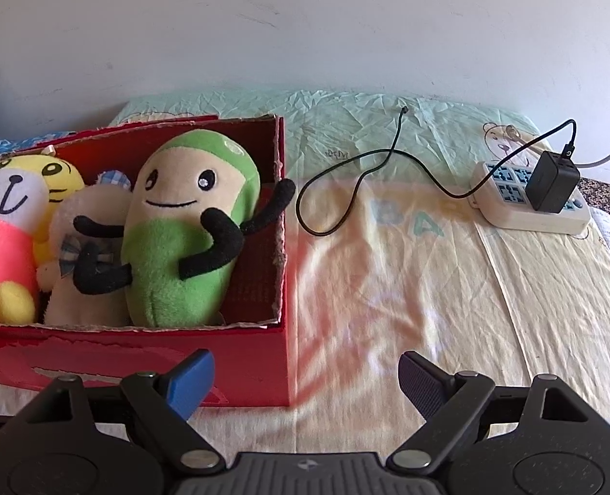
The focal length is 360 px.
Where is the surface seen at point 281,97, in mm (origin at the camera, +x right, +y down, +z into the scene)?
(-40, -256, 577)

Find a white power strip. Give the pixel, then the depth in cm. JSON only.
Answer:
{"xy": [508, 212], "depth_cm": 37.0}

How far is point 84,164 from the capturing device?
0.939ft

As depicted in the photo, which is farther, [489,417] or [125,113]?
[125,113]

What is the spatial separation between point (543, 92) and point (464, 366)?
1.973 feet

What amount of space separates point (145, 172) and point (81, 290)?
3.07 inches

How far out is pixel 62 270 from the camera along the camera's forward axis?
197mm

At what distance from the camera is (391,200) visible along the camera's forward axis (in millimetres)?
414

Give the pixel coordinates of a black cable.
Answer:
(357,185)

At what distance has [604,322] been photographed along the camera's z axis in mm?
302

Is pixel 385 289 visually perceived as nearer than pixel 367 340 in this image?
No

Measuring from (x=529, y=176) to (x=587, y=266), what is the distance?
5.59 inches

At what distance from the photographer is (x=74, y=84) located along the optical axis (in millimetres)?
561

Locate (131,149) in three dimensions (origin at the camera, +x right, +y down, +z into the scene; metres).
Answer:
(-0.153, -0.088, 0.287)

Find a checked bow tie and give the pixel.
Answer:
(69,255)

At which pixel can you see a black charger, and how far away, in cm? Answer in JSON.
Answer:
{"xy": [553, 183], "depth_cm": 32.6}

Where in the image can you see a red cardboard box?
(134, 369)

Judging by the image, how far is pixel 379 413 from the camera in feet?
0.84

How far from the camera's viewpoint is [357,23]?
50.6 centimetres

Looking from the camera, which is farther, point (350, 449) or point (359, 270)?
point (359, 270)

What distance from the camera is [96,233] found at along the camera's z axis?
192 millimetres

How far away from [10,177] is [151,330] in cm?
20.6
